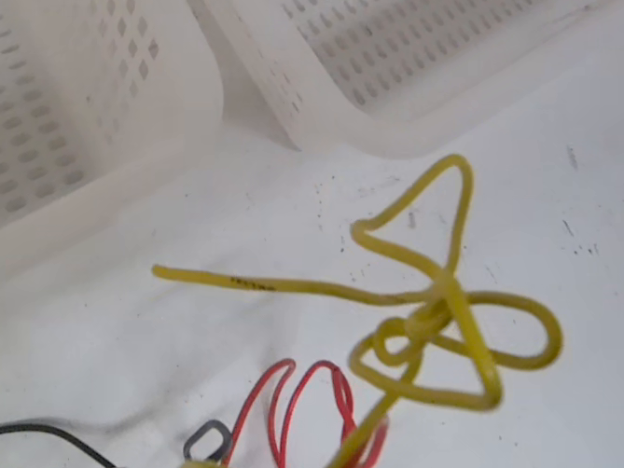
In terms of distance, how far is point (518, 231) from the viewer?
0.39m

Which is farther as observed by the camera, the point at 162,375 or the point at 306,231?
the point at 306,231

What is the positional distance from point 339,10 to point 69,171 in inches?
7.39

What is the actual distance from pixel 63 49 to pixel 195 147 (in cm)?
12.8

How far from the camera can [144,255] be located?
30.9 centimetres

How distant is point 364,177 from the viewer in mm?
366

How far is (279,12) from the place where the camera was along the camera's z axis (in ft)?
0.82

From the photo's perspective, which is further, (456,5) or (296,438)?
(456,5)

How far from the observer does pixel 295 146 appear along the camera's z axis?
35.5cm

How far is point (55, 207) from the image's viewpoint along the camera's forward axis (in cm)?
20.1

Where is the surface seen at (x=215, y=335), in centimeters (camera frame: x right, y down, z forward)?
(-5.0, 4.8, 31.3)

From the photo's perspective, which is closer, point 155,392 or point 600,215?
point 155,392

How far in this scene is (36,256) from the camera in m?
0.20

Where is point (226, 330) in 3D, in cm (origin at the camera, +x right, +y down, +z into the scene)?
(-4.6, 4.6, 31.5)

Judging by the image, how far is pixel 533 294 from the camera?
1.261ft

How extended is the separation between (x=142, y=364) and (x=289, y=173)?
126 mm

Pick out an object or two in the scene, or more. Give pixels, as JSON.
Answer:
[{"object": "knotted yellow cable", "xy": [443, 318]}]

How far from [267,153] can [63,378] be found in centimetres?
15.5
